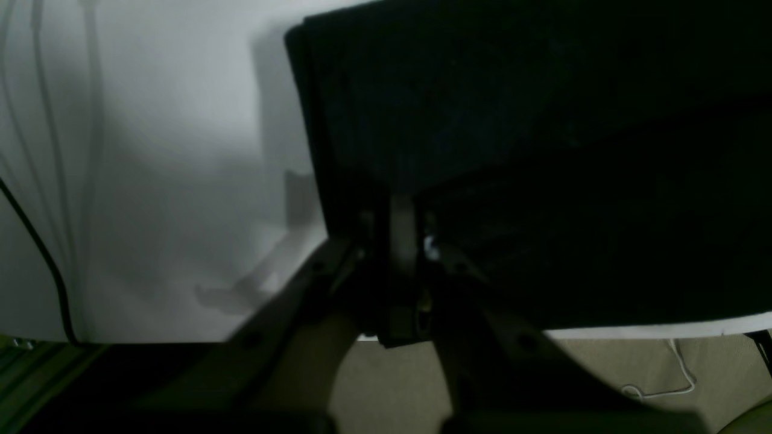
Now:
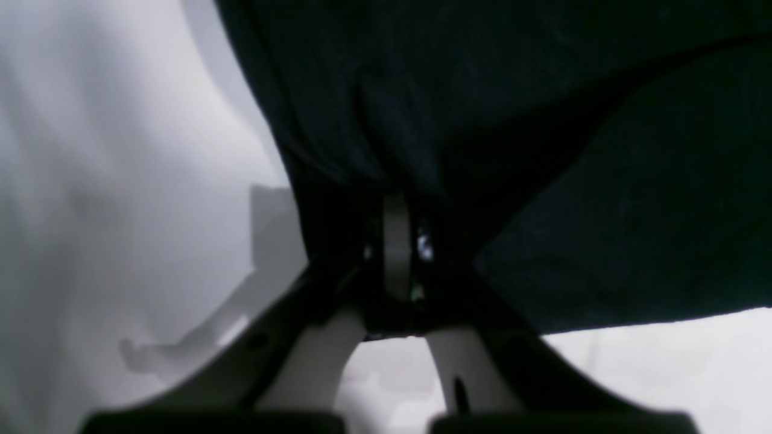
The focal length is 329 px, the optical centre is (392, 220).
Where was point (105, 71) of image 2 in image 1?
out of view
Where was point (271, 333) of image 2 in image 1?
on the gripper
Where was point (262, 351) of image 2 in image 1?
on the gripper
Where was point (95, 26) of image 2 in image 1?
out of view
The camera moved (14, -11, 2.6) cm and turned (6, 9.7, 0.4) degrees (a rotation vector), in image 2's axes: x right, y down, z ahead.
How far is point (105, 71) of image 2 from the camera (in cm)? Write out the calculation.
Same point in image 1: out of view, so can't triangulate
Depth ≈ 10.3 cm
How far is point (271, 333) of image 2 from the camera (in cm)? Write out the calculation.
Same point in image 1: it moves with the camera, so can't triangulate
Depth ≈ 6.4 cm
